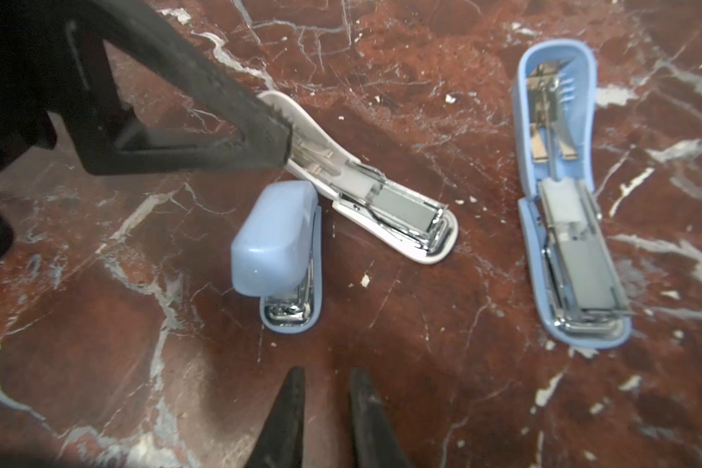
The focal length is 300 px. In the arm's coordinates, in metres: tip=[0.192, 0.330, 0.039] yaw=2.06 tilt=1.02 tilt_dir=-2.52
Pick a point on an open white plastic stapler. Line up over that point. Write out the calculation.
Open white plastic stapler: at (368, 201)
Spot straight below the gripper: (335, 385)
Gap right in the image ≈ 0.021 m
Gap up in the image ≈ 0.069 m
Image right, in the arm's axes = (cos(yaw), sin(yaw)) = (cos(2.06), sin(2.06)) = (-0.470, 0.883)
Image up, in the arm's axes = (-sin(yaw), cos(yaw)) = (-0.883, -0.470)
Move = gap right × image right + gap up × image up = 0.021 × (-0.470, 0.883) + 0.069 × (-0.883, -0.470) = (-0.071, -0.014) m
New position = tip + move = (0.192, 0.330) + (-0.071, -0.014) = (0.121, 0.316) m
Length of the move = √((-0.071)² + (-0.014)²) = 0.072 m
Already lined up (within 0.02 m)? 0.072 ≥ 0.02, so no
